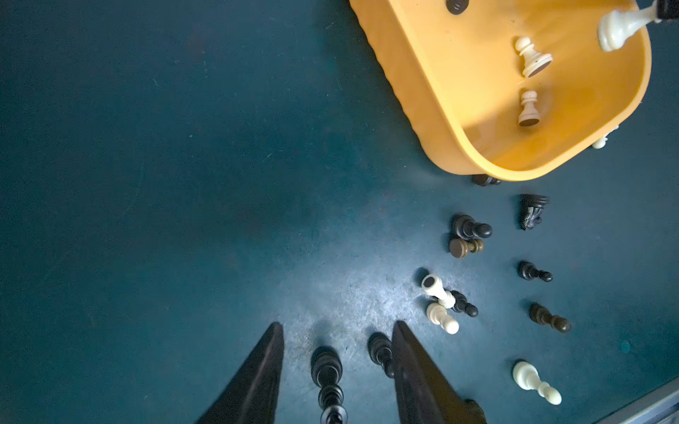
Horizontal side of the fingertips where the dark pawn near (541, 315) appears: right
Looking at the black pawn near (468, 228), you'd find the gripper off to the left in this shot.
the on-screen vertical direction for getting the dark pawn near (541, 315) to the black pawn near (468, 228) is up
